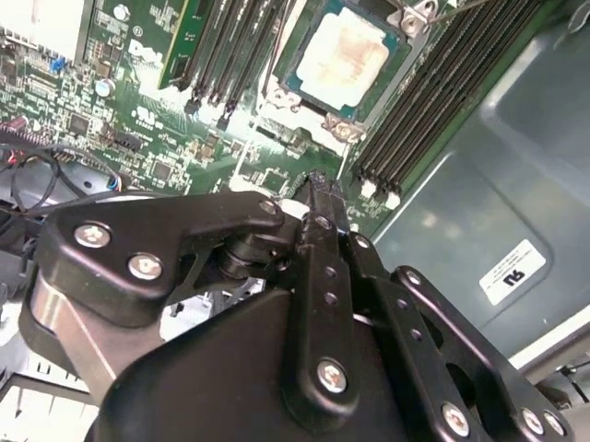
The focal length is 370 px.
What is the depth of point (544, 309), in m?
0.140
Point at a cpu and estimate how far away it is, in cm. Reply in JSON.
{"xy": [346, 54], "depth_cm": 20.6}
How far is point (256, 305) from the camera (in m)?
0.079
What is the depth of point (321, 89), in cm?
21.7
